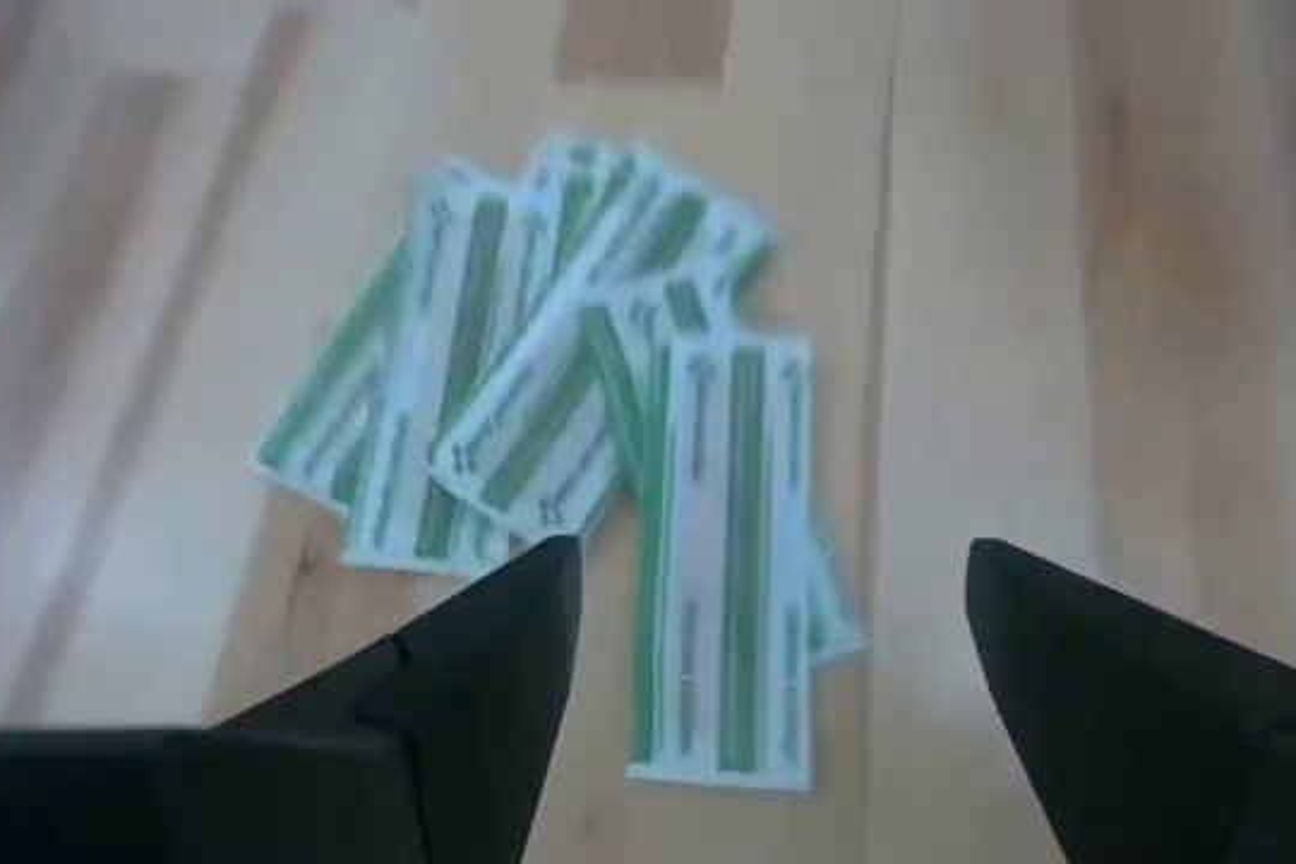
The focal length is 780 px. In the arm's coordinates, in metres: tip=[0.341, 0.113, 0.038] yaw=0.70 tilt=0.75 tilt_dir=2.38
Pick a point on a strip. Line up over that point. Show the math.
Strip: at (718, 661)
Going straight down, the gripper lands at: (780, 620)
Gap right in the image ≈ -0.013 m
Gap up in the image ≈ -0.007 m
Image right, in the arm's axes = (cos(yaw), sin(yaw)) = (cos(0.70), sin(0.70)) = (0.765, 0.644)
Image up, in the arm's axes = (-sin(yaw), cos(yaw)) = (-0.644, 0.765)
Move = gap right × image right + gap up × image up = -0.013 × (0.765, 0.644) + (-0.007) × (-0.644, 0.765) = (-0.005, -0.014) m
New position = tip + move = (0.341, 0.113) + (-0.005, -0.014) = (0.336, 0.099) m
Length of the move = √((-0.005)² + (-0.014)²) = 0.015 m
Lined up before the move (within 0.02 m)? 0.015 < 0.02, so yes
